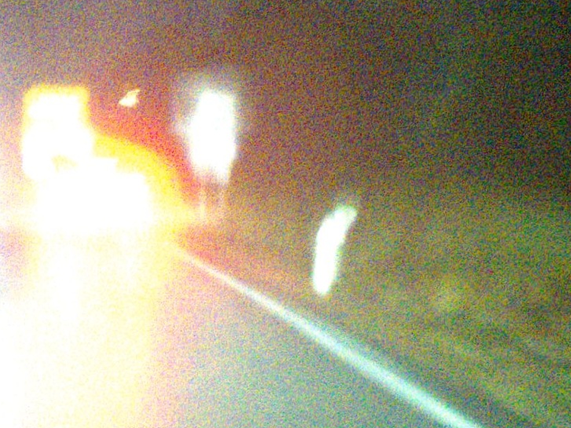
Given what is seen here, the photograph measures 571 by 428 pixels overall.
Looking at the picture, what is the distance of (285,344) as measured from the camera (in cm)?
1188

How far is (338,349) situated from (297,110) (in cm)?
2480

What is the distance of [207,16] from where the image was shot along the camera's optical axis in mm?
35687

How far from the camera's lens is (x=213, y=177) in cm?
3609

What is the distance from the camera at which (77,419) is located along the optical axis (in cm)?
797

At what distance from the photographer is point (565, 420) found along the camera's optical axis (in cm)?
840

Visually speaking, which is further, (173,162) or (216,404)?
(173,162)

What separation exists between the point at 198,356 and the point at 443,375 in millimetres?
2003

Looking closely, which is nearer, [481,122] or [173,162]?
[481,122]

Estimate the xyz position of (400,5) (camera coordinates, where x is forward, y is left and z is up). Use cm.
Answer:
(2735, -244, 425)

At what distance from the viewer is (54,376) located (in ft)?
31.4

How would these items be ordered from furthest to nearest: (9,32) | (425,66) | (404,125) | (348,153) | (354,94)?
(9,32) > (354,94) > (348,153) > (404,125) > (425,66)

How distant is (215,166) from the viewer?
3607 cm

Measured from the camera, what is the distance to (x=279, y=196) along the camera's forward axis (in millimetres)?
39345

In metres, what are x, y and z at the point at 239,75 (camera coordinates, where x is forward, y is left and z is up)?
(35.95, 1.30, 3.73)

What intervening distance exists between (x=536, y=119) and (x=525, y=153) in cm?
139

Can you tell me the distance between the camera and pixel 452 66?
27.4m

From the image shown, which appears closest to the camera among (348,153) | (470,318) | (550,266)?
(470,318)

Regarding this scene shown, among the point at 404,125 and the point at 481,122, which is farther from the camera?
the point at 404,125

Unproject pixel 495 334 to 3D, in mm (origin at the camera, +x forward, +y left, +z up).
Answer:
(13135, -2095, -1158)

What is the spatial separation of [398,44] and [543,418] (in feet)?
65.7

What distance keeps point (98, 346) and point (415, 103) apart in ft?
68.8

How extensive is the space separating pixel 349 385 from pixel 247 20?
88.8ft
